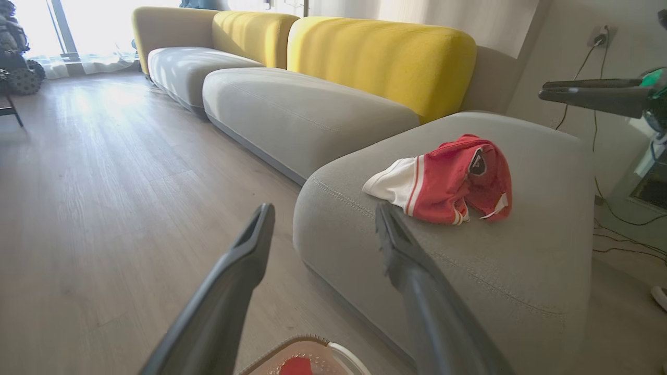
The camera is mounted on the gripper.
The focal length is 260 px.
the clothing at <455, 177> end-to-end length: 0.251 m
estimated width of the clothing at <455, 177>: 0.127 m
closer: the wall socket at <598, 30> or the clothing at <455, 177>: the clothing
